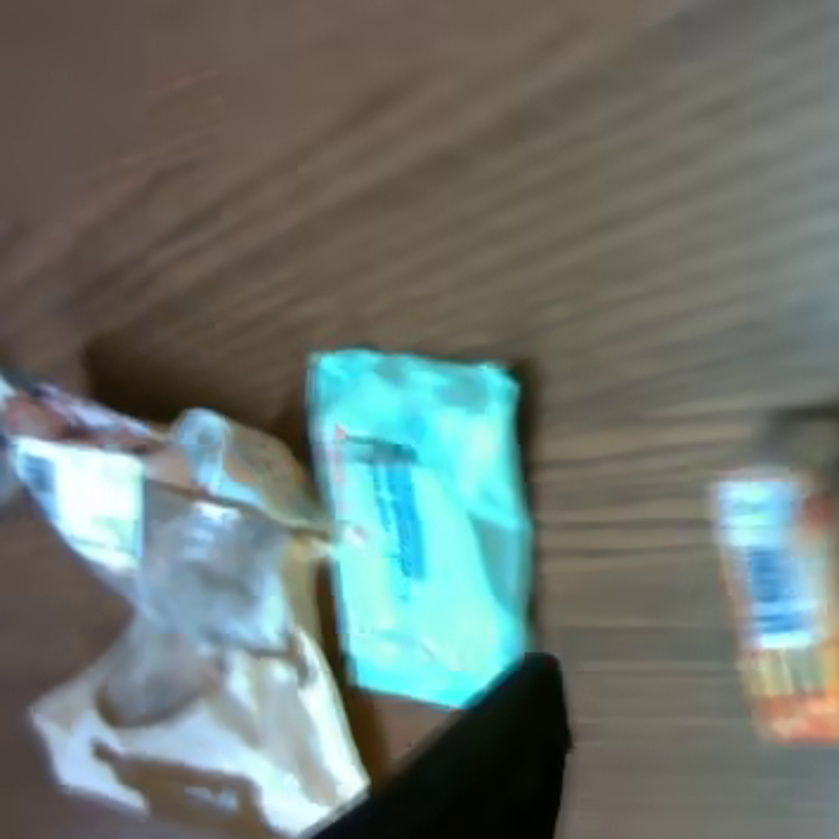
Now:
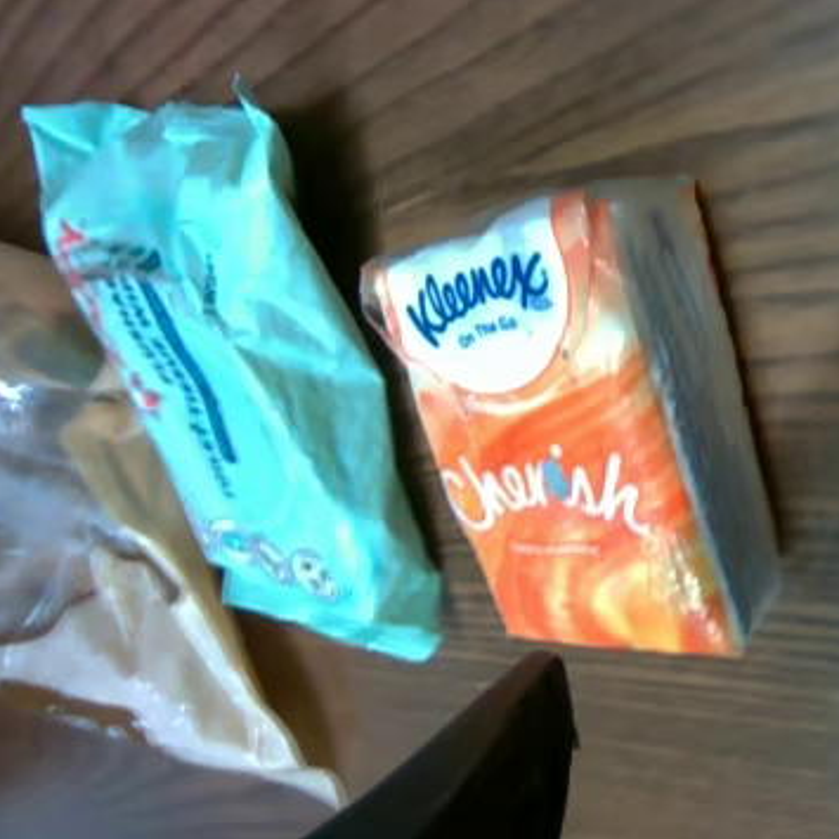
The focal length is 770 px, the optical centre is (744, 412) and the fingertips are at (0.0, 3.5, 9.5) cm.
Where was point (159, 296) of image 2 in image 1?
[411, 475]
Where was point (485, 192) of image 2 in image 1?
[618, 424]
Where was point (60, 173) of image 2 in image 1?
[331, 394]
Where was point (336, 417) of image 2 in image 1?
[505, 551]
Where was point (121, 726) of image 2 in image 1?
[237, 792]
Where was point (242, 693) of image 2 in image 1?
[343, 758]
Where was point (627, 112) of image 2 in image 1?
[713, 392]
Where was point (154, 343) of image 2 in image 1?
[392, 503]
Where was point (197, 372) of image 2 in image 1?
[416, 521]
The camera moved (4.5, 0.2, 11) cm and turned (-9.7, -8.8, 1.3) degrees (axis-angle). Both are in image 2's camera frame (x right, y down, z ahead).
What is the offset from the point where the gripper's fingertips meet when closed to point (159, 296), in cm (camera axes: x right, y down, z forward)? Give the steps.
Match in image 1: (411, 475)
Lens distortion: small
Corrected for the turn = (411, 475) rotated by (9.7, 8.8, -1.3) degrees = (544, 350)
Shift in x = 544 − 159 = 385 px
Pixels from centre = 544 − 744 = -200 px
Depth = (focal length × move right − pixels from centre × move ahead) / shift = (770 × 4.5 − (-200) × 11) / 385 = (3465 − (-2200)) / 385 = 5665 / 385 = 14.7 cm
Right of the camera ≈ -11.3 cm
Down from the camera ≈ -2.3 cm
Offset = (right, down, depth) − fingertips = (-11.3, -2.3, 14.7) − (0.0, 3.5, 9.5) = (-11.3, -5.8, 5.2) cm
Would the fingertips close on that exact spot? no
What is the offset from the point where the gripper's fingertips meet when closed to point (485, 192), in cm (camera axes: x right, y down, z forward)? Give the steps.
Match in image 1: (618, 424)
Lens distortion: small
Corrected for the turn = (618, 424) rotated by (9.7, 8.8, -1.3) degrees = (736, 295)
Shift in x = 736 − 485 = 251 px
Pixels from centre = 736 − 744 = -8 px
Depth = (focal length × move right − pixels from centre × move ahead) / shift = (770 × 4.5 − (-8) × 11) / 251 = (3465 − (-88)) / 251 = 3553 / 251 = 14.2 cm
Right of the camera = (x − centre x) × depth / focal length = (485 − 744) × 14.2 / 770 = -4.8 cm
Down from the camera = (y − centre y) × depth / focal length = (192 − 412) × 14.2 / 770 = -4.1 cm
Offset = (right, down, depth) − fingertips = (-4.8, -4.1, 14.2) − (0.0, 3.5, 9.5) = (-4.8, -7.6, 4.7) cm
Would the fingertips close on that exact spot? no
